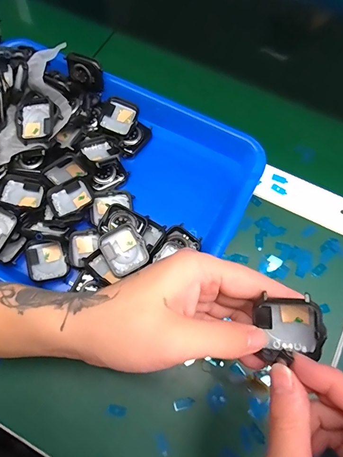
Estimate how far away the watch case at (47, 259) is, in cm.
31.9
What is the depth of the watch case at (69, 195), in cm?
33.2
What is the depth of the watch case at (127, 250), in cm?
31.0
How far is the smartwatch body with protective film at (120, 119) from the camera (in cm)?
36.0
